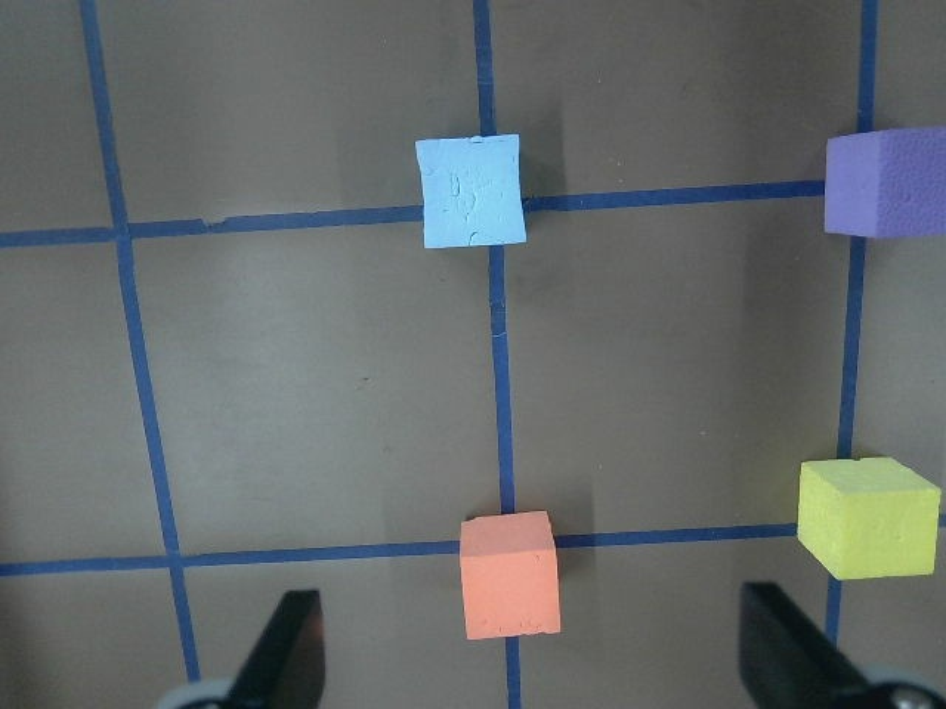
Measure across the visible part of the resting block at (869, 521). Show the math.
Actual span ≈ 8.1 cm
Endpoints: (869, 458), (869, 576)
Span in pixels = 576 - 458 = 118 px
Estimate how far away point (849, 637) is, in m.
0.509
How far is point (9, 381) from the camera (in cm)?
47.5
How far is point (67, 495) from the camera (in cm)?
49.2
